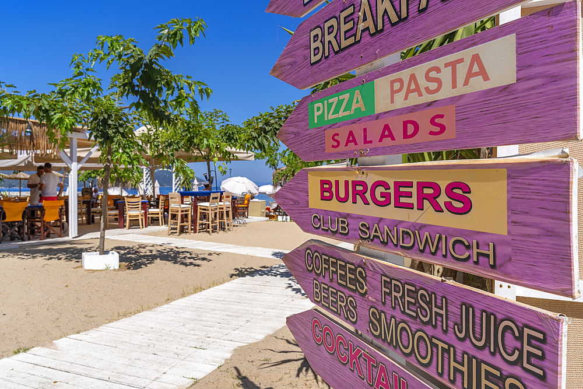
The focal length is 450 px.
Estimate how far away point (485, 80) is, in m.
1.879
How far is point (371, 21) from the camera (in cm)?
220.3
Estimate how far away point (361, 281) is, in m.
2.230
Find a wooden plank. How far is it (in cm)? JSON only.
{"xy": [136, 351], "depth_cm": 423.6}
